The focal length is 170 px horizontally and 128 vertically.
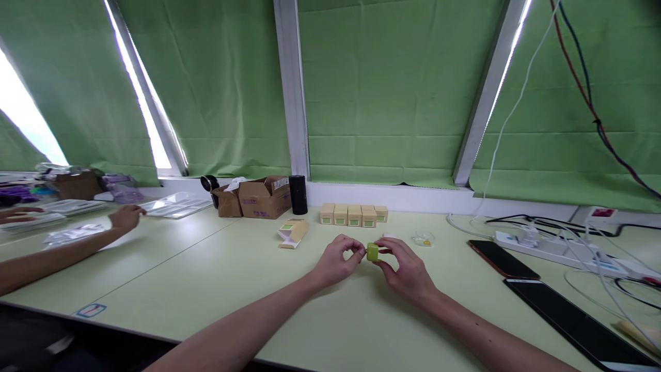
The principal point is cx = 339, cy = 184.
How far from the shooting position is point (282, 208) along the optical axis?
727 millimetres

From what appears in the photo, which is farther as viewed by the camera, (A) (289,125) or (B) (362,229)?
(A) (289,125)

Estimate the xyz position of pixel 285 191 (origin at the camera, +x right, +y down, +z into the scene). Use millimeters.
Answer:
(-243, 42, 744)

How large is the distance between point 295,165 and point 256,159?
250 millimetres

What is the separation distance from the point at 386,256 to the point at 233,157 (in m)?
0.966

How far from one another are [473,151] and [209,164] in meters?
1.361

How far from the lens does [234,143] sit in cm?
86.9

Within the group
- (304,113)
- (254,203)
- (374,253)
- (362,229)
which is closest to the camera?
(374,253)

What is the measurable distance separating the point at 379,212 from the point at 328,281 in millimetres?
388

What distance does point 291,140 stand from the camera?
77.5cm

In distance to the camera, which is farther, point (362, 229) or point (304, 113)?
point (304, 113)

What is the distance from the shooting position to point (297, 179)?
2.219ft

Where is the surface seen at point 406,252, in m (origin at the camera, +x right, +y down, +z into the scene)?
(0.124, 0.167, 0.307)

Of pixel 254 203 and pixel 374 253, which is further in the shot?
pixel 254 203

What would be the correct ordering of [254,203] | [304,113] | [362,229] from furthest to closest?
[304,113] > [254,203] > [362,229]

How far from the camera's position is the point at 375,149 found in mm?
790

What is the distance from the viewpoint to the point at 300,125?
2.455ft

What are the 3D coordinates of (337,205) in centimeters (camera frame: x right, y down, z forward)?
(-1.1, 11.9, 68.5)

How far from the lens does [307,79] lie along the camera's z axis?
711 millimetres

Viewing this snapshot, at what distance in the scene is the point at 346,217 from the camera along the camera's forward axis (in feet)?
2.003

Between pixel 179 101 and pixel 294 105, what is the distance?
2.057 ft

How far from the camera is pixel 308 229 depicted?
0.590 meters

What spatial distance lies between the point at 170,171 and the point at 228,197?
72.7 cm
